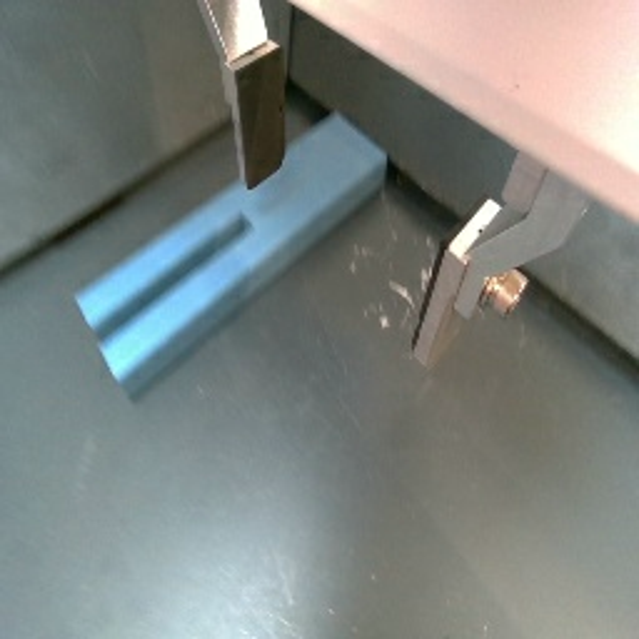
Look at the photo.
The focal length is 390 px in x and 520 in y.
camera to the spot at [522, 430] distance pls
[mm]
Looking through the camera, the spot at [522, 430] is about 151 millimeters away.

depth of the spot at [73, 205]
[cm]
The estimated depth of the spot at [73, 205] from the camera is 19 centimeters.

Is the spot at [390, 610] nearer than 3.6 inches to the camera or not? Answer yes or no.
No.

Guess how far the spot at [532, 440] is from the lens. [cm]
The depth of the spot at [532, 440] is 15 centimeters.

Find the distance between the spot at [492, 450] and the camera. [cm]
From where the picture was taken, the spot at [492, 450] is about 15 centimeters away.

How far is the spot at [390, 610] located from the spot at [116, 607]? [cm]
A string stretched from the spot at [390, 610] to the spot at [116, 607] would measure 9 centimeters.

